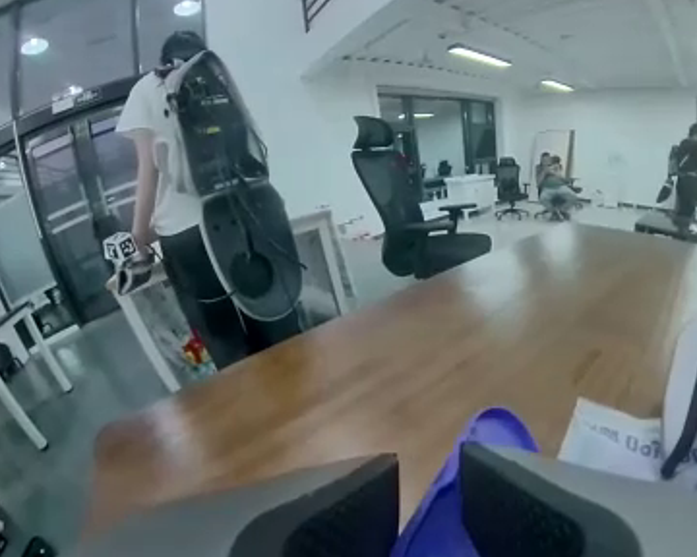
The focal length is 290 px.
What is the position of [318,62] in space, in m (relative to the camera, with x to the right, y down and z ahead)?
(-0.505, -2.746, 3.415)

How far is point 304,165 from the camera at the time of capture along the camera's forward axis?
383.1 centimetres

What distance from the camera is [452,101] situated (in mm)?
4643

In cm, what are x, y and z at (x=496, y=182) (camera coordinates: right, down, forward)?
(260.2, -182.5, 474.5)

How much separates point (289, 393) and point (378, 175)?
4.444 feet

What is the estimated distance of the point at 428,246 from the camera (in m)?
1.434

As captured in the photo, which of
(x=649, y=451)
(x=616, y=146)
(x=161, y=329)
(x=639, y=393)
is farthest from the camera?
(x=616, y=146)

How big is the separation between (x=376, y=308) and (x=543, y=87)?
21.569 feet

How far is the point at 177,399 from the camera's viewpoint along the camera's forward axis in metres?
0.297

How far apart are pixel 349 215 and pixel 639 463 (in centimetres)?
425.4

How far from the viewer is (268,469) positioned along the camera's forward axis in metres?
0.189

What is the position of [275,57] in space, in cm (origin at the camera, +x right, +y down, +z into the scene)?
(-103.8, -277.7, 335.1)

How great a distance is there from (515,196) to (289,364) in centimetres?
549.0

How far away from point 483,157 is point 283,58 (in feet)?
12.470

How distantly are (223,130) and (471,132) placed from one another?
5274 millimetres

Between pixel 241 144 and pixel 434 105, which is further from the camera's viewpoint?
pixel 434 105

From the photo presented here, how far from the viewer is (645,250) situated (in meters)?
0.380

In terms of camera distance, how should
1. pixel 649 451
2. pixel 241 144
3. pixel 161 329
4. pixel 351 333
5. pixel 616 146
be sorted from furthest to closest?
pixel 616 146 → pixel 161 329 → pixel 241 144 → pixel 351 333 → pixel 649 451

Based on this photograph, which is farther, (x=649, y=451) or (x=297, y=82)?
(x=297, y=82)

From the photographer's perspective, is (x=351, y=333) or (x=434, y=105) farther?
(x=434, y=105)

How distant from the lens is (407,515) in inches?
5.23

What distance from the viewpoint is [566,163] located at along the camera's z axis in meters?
4.241

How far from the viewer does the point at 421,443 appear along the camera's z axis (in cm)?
17.9
